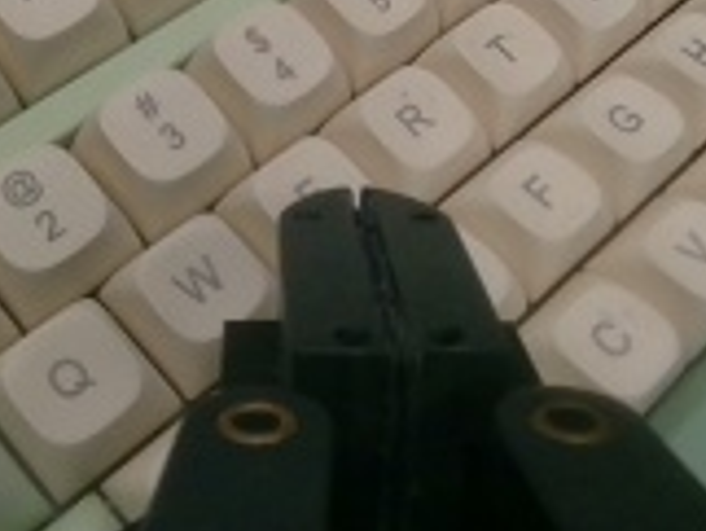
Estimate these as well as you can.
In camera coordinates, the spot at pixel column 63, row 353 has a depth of 11 cm.
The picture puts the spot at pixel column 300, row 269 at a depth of 9 cm.
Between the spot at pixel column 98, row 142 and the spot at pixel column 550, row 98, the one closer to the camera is the spot at pixel column 98, row 142.
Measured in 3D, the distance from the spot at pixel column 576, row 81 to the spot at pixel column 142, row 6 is 6 cm.
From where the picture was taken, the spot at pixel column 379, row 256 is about 9 cm away.
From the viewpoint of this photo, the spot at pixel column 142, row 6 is 13 cm away.
